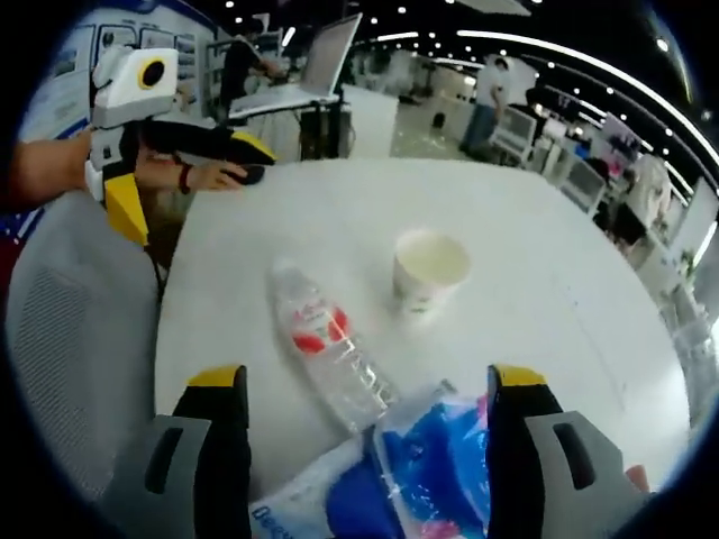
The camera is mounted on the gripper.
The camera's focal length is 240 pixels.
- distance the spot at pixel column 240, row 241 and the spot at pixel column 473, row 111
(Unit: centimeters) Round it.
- 377 cm or so.
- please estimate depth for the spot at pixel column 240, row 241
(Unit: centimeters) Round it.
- 30 cm.
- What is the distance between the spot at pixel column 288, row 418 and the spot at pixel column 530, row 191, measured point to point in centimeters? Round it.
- approx 82 cm
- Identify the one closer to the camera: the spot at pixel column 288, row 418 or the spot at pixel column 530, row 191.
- Closer: the spot at pixel column 288, row 418
